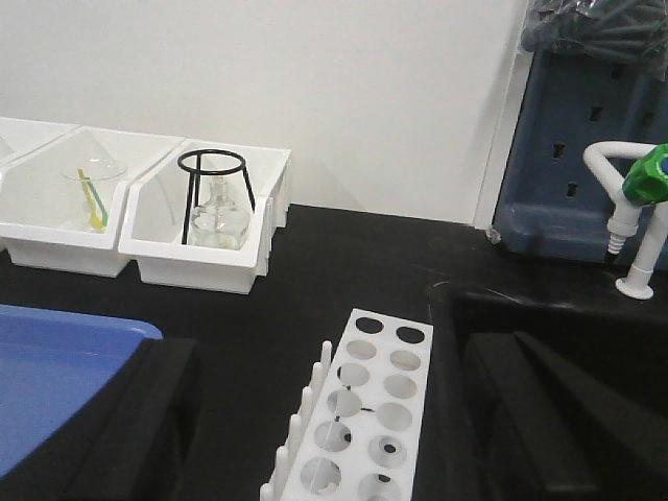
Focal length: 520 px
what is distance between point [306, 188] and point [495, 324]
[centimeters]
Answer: 35.6 centimeters.
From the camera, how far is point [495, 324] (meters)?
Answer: 0.649 meters.
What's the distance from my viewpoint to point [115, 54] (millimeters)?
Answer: 759 millimeters.
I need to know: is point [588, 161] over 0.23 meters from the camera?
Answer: Yep.
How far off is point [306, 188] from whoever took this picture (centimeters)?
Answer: 82.7 centimeters.
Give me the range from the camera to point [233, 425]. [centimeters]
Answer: 44.0 centimeters.
